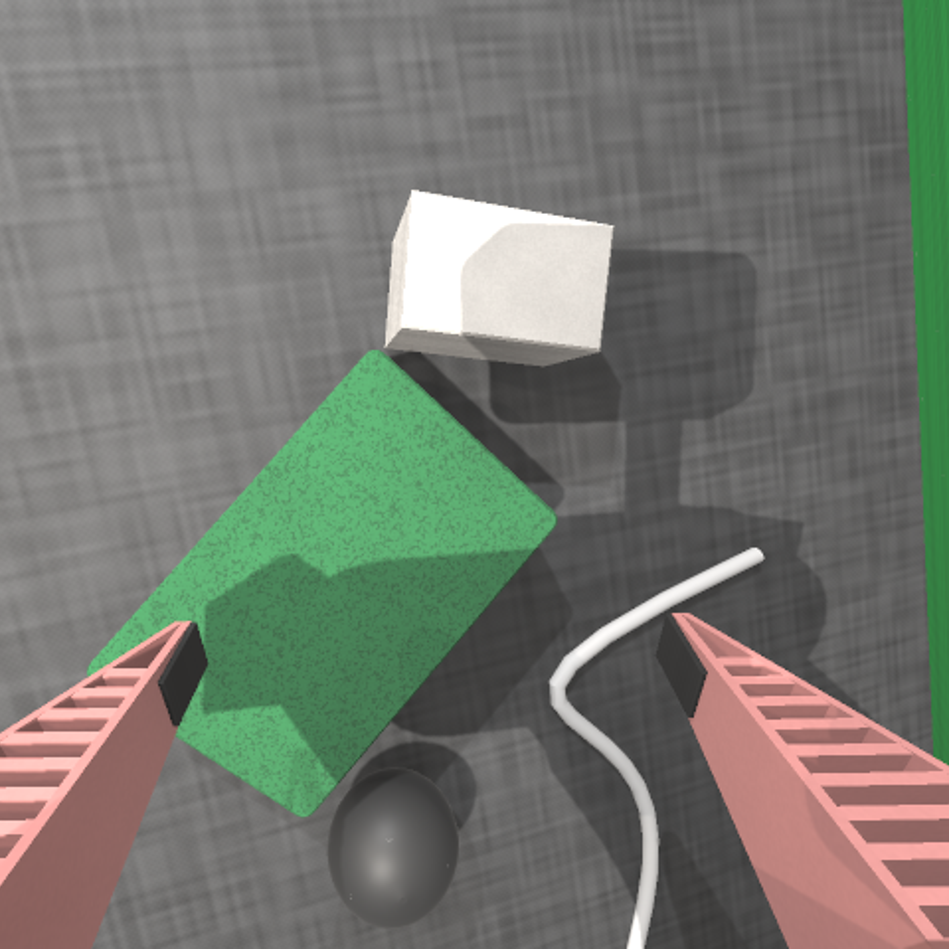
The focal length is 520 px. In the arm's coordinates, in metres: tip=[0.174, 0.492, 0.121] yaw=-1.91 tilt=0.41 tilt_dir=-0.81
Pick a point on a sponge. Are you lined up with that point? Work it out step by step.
Sponge: pixel (341, 584)
Where the gripper would land: (398, 572)
Error right in the image ≈ -0.016 m
Error up in the image ≈ -0.002 m
Image right, in the arm's axes = (cos(yaw), sin(yaw)) = (cos(-1.91), sin(-1.91)) = (-0.333, -0.943)
Image up, in the arm's axes = (-sin(yaw), cos(yaw)) = (0.943, -0.333)
Move = error right · image right + error up · image up = -0.016 · (-0.333, -0.943) + (-0.002) · (0.943, -0.333) = (0.003, 0.016) m
Goal = tip + move = (0.174, 0.492) + (0.003, 0.016) = (0.177, 0.508) m
Length of the move = √(0.003² + 0.016²) = 0.016 m
Lined up (within 0.02 m)? 0.016 < 0.02, so yes
